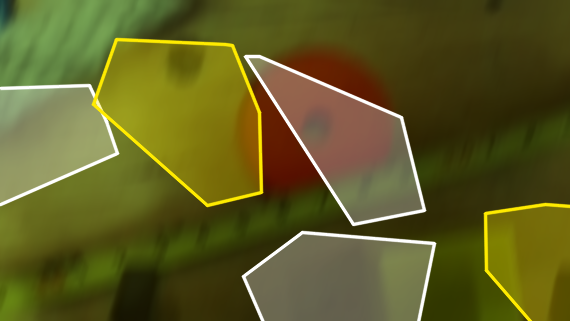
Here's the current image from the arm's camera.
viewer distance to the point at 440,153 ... 0.173 meters
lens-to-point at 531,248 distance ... 0.193 meters
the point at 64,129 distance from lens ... 0.173 meters
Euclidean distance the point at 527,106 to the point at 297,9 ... 0.062 meters
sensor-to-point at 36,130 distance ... 0.172 meters
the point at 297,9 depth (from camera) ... 0.178 meters
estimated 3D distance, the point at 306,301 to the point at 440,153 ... 0.050 meters
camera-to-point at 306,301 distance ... 0.186 meters
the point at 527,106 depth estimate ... 0.189 meters
